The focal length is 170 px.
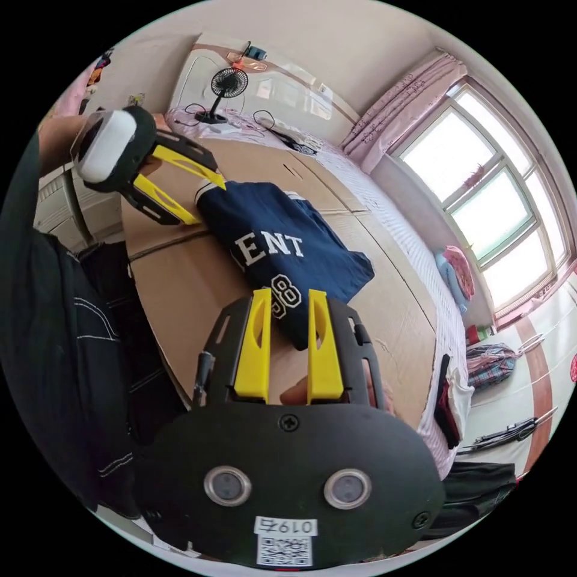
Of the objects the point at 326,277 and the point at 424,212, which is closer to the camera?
the point at 326,277

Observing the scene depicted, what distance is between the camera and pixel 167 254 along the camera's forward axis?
19.3 centimetres

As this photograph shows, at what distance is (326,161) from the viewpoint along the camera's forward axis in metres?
0.892

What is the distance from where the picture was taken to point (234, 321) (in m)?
0.089

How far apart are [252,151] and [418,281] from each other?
833mm

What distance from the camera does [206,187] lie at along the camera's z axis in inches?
9.12

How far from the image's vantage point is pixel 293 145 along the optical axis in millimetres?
710

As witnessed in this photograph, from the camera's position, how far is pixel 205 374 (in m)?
0.064

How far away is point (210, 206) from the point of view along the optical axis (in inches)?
8.80

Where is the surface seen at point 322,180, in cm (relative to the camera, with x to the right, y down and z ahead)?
(14.0, -46.2, 59.0)

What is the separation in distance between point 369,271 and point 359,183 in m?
1.073

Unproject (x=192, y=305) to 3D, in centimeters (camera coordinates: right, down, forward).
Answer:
(-11.6, 1.5, 18.4)

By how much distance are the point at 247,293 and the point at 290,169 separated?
52.0 centimetres

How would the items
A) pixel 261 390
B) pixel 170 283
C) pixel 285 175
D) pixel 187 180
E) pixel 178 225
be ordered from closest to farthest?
pixel 261 390
pixel 170 283
pixel 178 225
pixel 187 180
pixel 285 175

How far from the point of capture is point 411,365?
13.31 inches

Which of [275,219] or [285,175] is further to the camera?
[285,175]

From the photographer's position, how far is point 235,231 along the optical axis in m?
0.211

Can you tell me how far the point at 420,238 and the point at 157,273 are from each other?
2.038 metres

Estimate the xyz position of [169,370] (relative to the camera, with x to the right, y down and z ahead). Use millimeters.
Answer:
(-128, 83, 142)

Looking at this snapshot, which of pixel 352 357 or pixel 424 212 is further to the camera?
pixel 424 212

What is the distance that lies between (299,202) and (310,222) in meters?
0.079

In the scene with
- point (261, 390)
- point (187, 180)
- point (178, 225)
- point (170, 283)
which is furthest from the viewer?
point (187, 180)

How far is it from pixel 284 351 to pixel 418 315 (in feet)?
1.708
